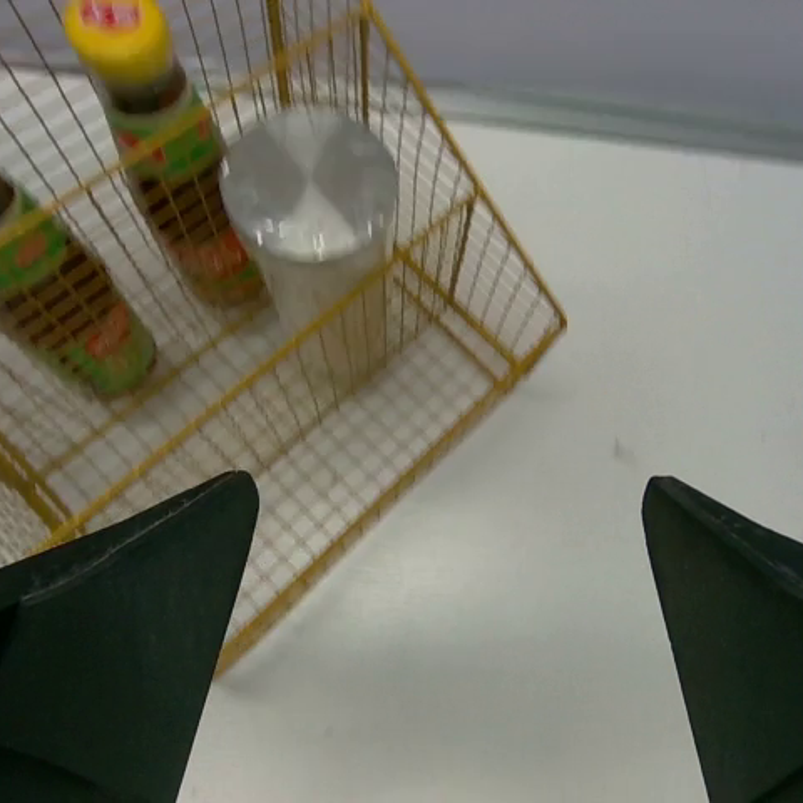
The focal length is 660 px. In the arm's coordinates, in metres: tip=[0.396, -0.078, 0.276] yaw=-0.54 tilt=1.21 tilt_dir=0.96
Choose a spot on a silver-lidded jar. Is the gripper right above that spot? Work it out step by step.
Silver-lidded jar: pixel (313, 235)
Going straight down, the gripper lands at: (387, 574)
Error right in the image ~ -0.043 m
Error up in the image ~ 0.109 m
Image right, in the arm's axes = (cos(yaw), sin(yaw)) = (cos(-0.54), sin(-0.54)) = (0.858, -0.514)
Image up, in the arm's axes = (-sin(yaw), cos(yaw)) = (0.514, 0.858)
Move = error right * image right + error up * image up = -0.043 * (0.858, -0.514) + 0.109 * (0.514, 0.858) = (0.019, 0.116) m
New position = tip + move = (0.396, -0.078) + (0.019, 0.116) = (0.415, 0.038) m
Length of the move = sqrt(0.019**2 + 0.116**2) = 0.118 m
Lined up (within 0.02 m)? 0.118 >= 0.02, so no
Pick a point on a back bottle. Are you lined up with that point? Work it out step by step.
Back bottle: pixel (173, 159)
Going straight down, the gripper lands at: (387, 574)
Error right in the image ~ -0.108 m
Error up in the image ~ 0.158 m
Image right, in the arm's axes = (cos(yaw), sin(yaw)) = (cos(-0.54), sin(-0.54)) = (0.858, -0.514)
Image up, in the arm's axes = (-sin(yaw), cos(yaw)) = (0.514, 0.858)
Move = error right * image right + error up * image up = -0.108 * (0.858, -0.514) + 0.158 * (0.514, 0.858) = (-0.011, 0.191) m
New position = tip + move = (0.396, -0.078) + (-0.011, 0.191) = (0.385, 0.113) m
Length of the move = sqrt((-0.011)**2 + 0.191**2) = 0.191 m
Lined up (within 0.02 m)? 0.191 >= 0.02, so no
